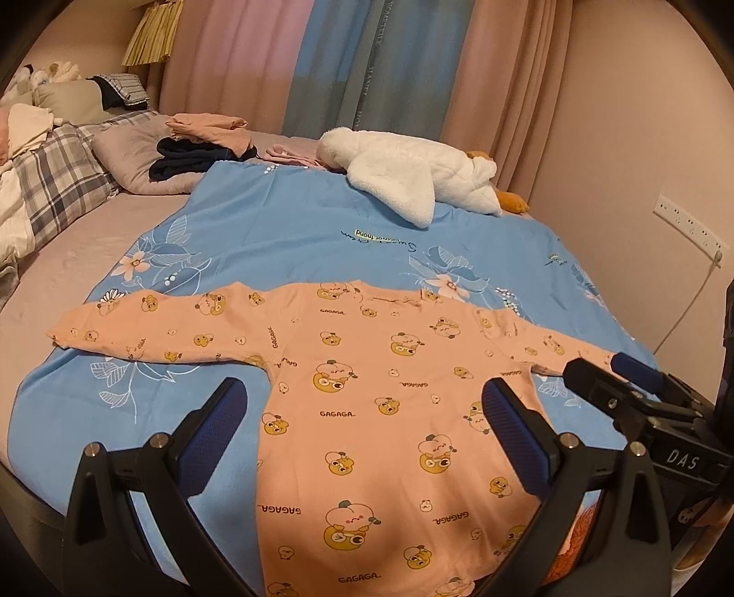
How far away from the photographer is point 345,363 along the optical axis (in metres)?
0.323

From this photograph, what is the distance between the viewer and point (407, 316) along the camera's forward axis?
0.425m

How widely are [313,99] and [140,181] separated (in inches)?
37.87

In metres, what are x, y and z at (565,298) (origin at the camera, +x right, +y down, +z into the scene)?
(0.515, -0.005, 0.607)

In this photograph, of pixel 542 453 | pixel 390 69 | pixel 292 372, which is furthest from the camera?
pixel 390 69

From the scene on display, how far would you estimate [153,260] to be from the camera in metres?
0.393

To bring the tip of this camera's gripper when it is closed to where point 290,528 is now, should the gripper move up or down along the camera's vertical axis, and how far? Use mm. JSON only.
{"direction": "down", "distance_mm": 144}

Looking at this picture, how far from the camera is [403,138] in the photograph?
0.730 m

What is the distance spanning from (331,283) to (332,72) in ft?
4.264

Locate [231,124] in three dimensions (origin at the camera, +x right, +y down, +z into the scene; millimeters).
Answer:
(-404, -520, 643)

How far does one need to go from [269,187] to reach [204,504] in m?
0.665

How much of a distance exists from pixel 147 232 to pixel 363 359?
1.680ft

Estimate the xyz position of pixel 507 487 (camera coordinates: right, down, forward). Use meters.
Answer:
(0.144, 0.195, 0.219)

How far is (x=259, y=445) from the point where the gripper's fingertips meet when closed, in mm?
159

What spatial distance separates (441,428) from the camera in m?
0.272

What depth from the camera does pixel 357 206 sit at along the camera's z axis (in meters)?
0.685

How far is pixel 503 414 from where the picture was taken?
0.090 m

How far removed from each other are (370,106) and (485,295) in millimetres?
1193

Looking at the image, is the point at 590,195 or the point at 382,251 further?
the point at 590,195

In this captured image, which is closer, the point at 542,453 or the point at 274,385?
the point at 542,453

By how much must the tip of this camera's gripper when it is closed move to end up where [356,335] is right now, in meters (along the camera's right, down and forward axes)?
(-0.016, 0.011, 0.238)

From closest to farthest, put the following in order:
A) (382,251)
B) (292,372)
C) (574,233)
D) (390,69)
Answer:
(292,372)
(382,251)
(390,69)
(574,233)

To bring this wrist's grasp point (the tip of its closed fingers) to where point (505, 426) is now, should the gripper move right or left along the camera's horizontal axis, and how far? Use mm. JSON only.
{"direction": "right", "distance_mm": 50}

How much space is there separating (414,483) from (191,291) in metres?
0.382

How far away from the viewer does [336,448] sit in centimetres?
23.3

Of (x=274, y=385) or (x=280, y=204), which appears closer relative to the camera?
(x=274, y=385)

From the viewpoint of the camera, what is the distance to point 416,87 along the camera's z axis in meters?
1.134
